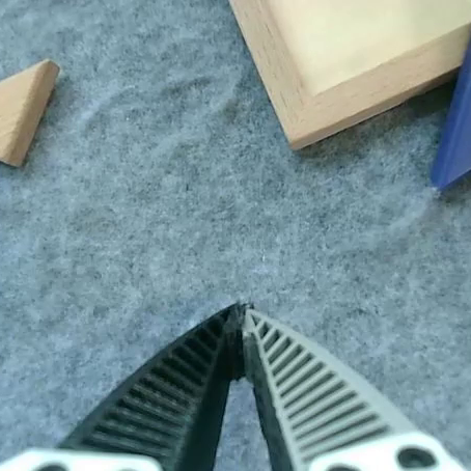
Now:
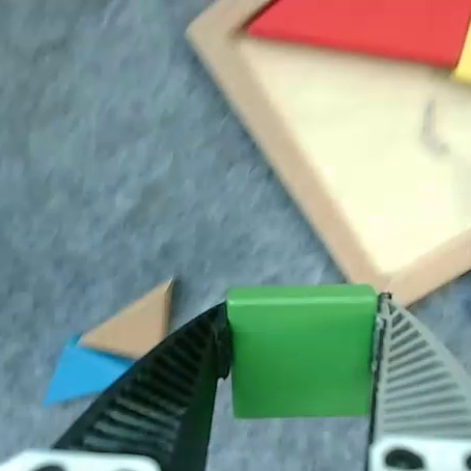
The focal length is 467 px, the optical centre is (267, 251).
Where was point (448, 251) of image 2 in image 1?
[397, 58]
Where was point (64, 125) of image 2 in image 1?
out of view
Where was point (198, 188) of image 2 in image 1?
out of view
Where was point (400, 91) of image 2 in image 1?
out of view
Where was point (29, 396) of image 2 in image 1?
out of view
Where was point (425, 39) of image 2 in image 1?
out of view
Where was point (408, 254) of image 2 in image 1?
[347, 71]
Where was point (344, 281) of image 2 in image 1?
[263, 105]
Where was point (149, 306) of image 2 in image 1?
[14, 86]
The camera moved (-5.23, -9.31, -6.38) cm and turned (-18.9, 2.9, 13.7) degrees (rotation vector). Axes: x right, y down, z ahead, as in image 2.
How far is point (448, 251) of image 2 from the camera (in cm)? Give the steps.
Same point in image 1: (397, 58)
Lens distortion: small
Without the rotation = (397, 58) rotated by (18.9, -2.9, -13.7) degrees = (318, -186)
Parallax in y = -186 - 251 = -437 px
Pixels from centre = -186 - 251 = -437 px
Depth = (focal length * move down - pixels from centre * move ahead) / parallax = (467 * (-9.31) - (-437) * (-6.38)) / (-437) = (-4347.77 - 2788.06) / (-437) = -7135.83 / (-437) = 16.3 cm
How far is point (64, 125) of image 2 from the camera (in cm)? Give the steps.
Same point in image 1: out of view, so can't triangulate
Depth ~ 17.3 cm
